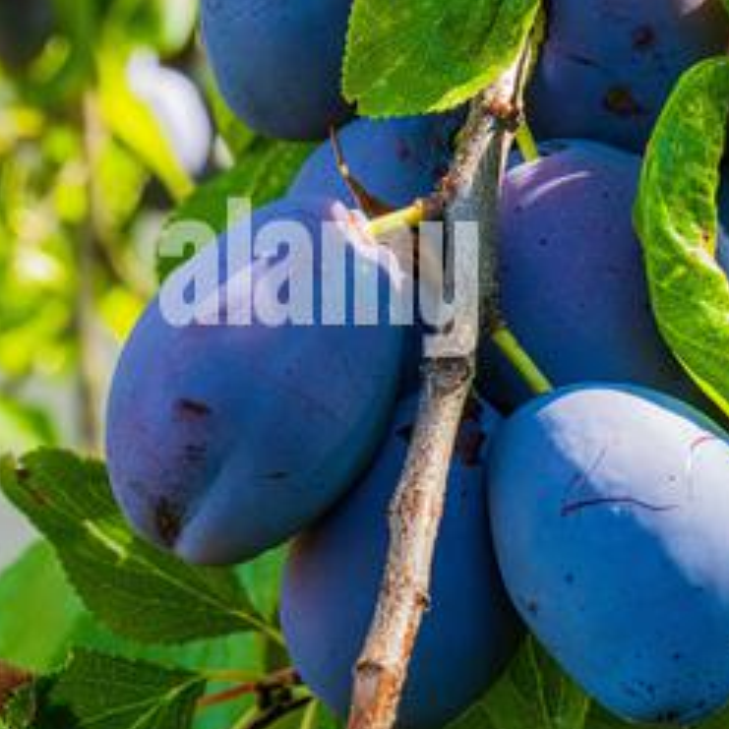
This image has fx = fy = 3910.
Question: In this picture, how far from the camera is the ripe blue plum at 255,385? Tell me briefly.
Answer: Roughly 19 inches.

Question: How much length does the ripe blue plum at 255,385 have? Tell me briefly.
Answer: Somewhere around 2 inches.

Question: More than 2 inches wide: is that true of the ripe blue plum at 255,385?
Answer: No

